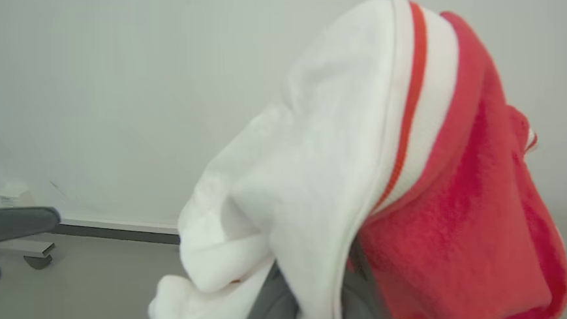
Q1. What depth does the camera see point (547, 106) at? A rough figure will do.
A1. approx. 0.56 meters

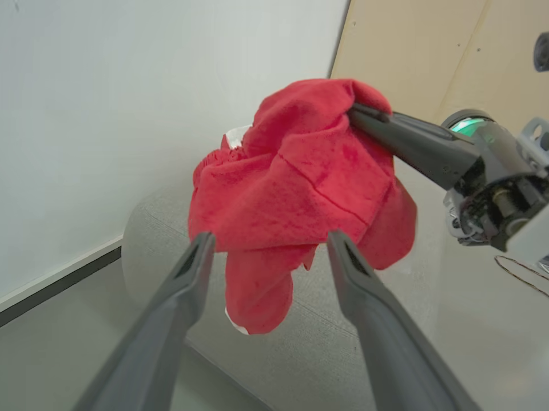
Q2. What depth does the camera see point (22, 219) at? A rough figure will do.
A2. approx. 0.54 meters

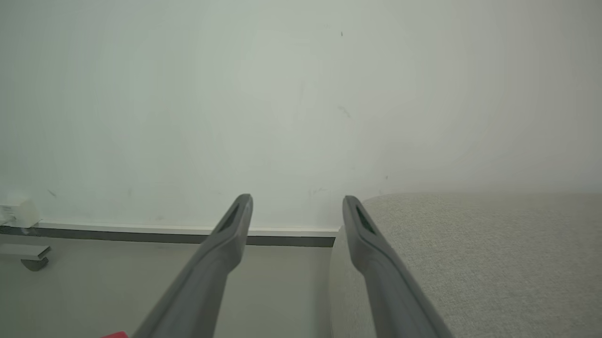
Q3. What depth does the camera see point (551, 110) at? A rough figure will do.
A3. approx. 0.53 meters

